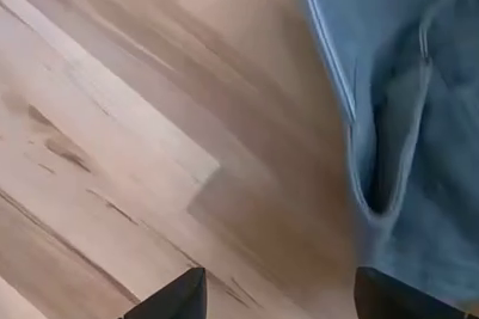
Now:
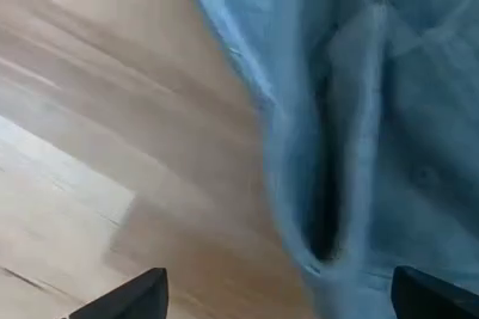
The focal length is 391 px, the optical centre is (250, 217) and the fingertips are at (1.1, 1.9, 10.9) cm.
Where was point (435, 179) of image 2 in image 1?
[442, 193]
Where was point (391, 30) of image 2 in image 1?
[431, 85]
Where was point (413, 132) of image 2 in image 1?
[436, 155]
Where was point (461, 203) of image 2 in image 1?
[458, 212]
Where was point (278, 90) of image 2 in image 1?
[358, 114]
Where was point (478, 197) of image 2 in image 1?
[469, 211]
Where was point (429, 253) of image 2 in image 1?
[428, 244]
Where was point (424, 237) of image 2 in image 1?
[427, 232]
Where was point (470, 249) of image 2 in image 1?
[457, 245]
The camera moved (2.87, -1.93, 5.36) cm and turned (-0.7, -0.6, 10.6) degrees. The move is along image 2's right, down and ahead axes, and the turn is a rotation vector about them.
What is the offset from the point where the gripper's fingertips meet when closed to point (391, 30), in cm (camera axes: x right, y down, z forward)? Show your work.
Same point in image 1: (431, 85)
Lens distortion: small, but the point shifts too little to triangulate reliably
Depth ≈ 13.8 cm
Right of the camera = (x - centre x) · depth / focal length = (391 - 250) · 13.8 / 391 = 5.0 cm
Down from the camera = (y - centre y) · depth / focal length = (30 - 217) · 13.8 / 391 = -6.6 cm
Offset = (right, down, depth) - fingertips = (5.0, -6.6, 13.8) - (1.1, 1.9, 10.9) = (3.9, -8.5, 2.9) cm
Between the fingers? no
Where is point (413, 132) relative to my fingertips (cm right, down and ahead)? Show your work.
Same point in image 1: (436, 155)
Lens distortion: small
With the camera's turn undone = (436, 155) rotated by (0.7, 0.6, -10.6) degrees = (426, 116)
Shift in y = 116 - 132 = -16 px
Pixels from centre = 116 - 217 = -101 px
Depth = (focal length · move down - pixels from centre · move ahead) / shift = (391 · (-1.93) - (-101) · 5.36) / (-16) = (-754.63 - (-541.36)) / (-16) = -213.27 / (-16) = 13.3 cm
Right of the camera = (x - centre x) · depth / focal length = (413 - 250) · 13.3 / 391 = 5.5 cm
Down from the camera = (y - centre y) · depth / focal length = (132 - 217) · 13.3 / 391 = -2.9 cm
Offset = (right, down, depth) - fingertips = (5.5, -2.9, 13.3) - (1.1, 1.9, 10.9) = (4.4, -4.8, 2.4) cm
Between the fingers? no
